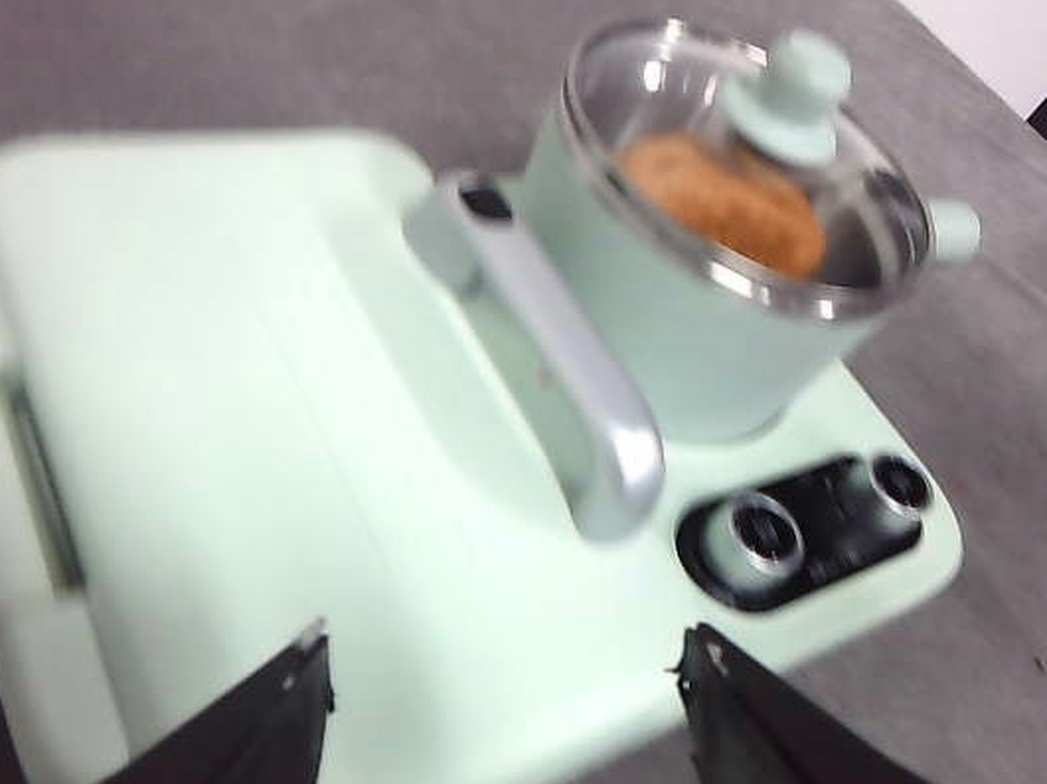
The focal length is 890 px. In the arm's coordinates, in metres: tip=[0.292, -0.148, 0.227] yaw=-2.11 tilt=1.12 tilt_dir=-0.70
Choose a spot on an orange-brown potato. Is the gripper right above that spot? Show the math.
Orange-brown potato: at (722, 202)
Where the gripper would land: below the picture
Gap right in the picture ≈ 0.100 m
Gap up in the picture ≈ 0.234 m
Picture right, in the arm's axes = (cos(yaw), sin(yaw)) = (cos(-2.11), sin(-2.11)) = (-0.513, -0.858)
Picture up, in the arm's axes = (-sin(yaw), cos(yaw)) = (0.858, -0.513)
Move = gap right × picture right + gap up × picture up = 0.100 × (-0.513, -0.858) + 0.234 × (0.858, -0.513) = (0.149, -0.206) m
New position = tip + move = (0.292, -0.148) + (0.149, -0.206) = (0.441, -0.354) m
Length of the move = √(0.149² + (-0.206)²) = 0.254 m
Lined up (within 0.02 m)? 0.254 ≥ 0.02, so no
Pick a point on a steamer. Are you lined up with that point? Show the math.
Steamer: at (652, 313)
Where the gripper would land: below the picture
Gap right in the picture ≈ 0.077 m
Gap up in the picture ≈ 0.186 m
Picture right, in the arm's axes = (cos(yaw), sin(yaw)) = (cos(-2.11), sin(-2.11)) = (-0.513, -0.858)
Picture up, in the arm's axes = (-sin(yaw), cos(yaw)) = (0.858, -0.513)
Move = gap right × picture right + gap up × picture up = 0.077 × (-0.513, -0.858) + 0.186 × (0.858, -0.513) = (0.120, -0.161) m
New position = tip + move = (0.292, -0.148) + (0.120, -0.161) = (0.412, -0.309) m
Length of the move = √(0.120² + (-0.161)²) = 0.201 m
Lined up (within 0.02 m)? 0.201 ≥ 0.02, so no
